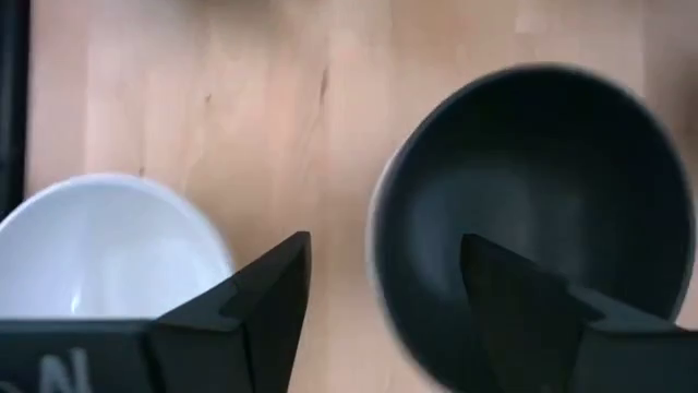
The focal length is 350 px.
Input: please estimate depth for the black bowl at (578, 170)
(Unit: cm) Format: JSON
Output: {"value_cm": 20.2}
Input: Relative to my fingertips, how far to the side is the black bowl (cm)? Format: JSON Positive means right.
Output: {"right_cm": 12.3}
